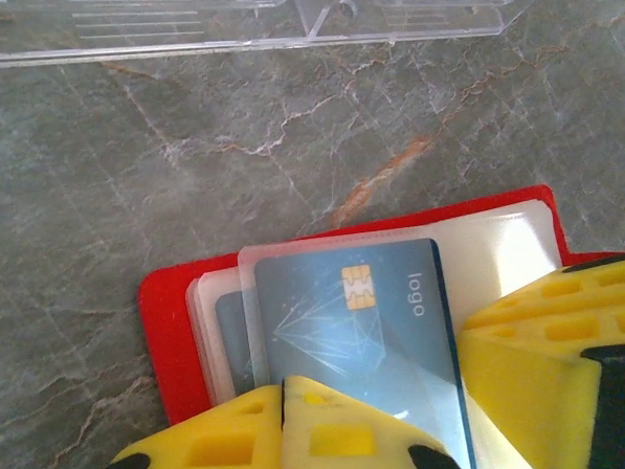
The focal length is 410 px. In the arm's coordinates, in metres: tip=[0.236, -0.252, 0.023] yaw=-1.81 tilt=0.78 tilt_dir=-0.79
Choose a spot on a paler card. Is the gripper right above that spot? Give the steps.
Paler card: pixel (229, 334)
Going straight down, the gripper lands at: (266, 393)
Error right in the image ≈ -0.013 m
Error up in the image ≈ 0.014 m
Image right, in the arm's axes = (cos(yaw), sin(yaw)) = (cos(-1.81), sin(-1.81)) = (-0.237, -0.972)
Image up, in the arm's axes = (-sin(yaw), cos(yaw)) = (0.972, -0.237)
Move = error right * image right + error up * image up = -0.013 * (-0.237, -0.972) + 0.014 * (0.972, -0.237) = (0.017, 0.009) m
New position = tip + move = (0.236, -0.252) + (0.017, 0.009) = (0.253, -0.243) m
Length of the move = sqrt(0.017^2 + 0.009^2) = 0.019 m
Lined up (within 0.02 m)? 0.019 < 0.02, so yes
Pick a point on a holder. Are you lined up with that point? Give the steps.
Holder: pixel (170, 331)
Going straight down, the gripper lands at: (266, 393)
Error right in the image ≈ -0.025 m
Error up in the image ≈ 0.015 m
Image right, in the arm's axes = (cos(yaw), sin(yaw)) = (cos(-1.81), sin(-1.81)) = (-0.237, -0.972)
Image up, in the arm's axes = (-sin(yaw), cos(yaw)) = (0.972, -0.237)
Move = error right * image right + error up * image up = -0.025 * (-0.237, -0.972) + 0.015 * (0.972, -0.237) = (0.021, 0.021) m
New position = tip + move = (0.236, -0.252) + (0.021, 0.021) = (0.257, -0.231) m
Length of the move = sqrt(0.021^2 + 0.021^2) = 0.030 m
Lined up (within 0.02 m)? 0.030 >= 0.02, so no
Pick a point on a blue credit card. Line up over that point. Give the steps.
Blue credit card: pixel (358, 321)
Going straight down, the gripper lands at: (266, 393)
Error right in the image ≈ 0.020 m
Error up in the image ≈ 0.017 m
Image right, in the arm's axes = (cos(yaw), sin(yaw)) = (cos(-1.81), sin(-1.81)) = (-0.237, -0.972)
Image up, in the arm's axes = (-sin(yaw), cos(yaw)) = (0.972, -0.237)
Move = error right * image right + error up * image up = 0.020 * (-0.237, -0.972) + 0.017 * (0.972, -0.237) = (0.012, -0.023) m
New position = tip + move = (0.236, -0.252) + (0.012, -0.023) = (0.248, -0.275) m
Length of the move = sqrt(0.012^2 + (-0.023)^2) = 0.026 m
Already lined up (within 0.02 m)? 0.026 >= 0.02, so no
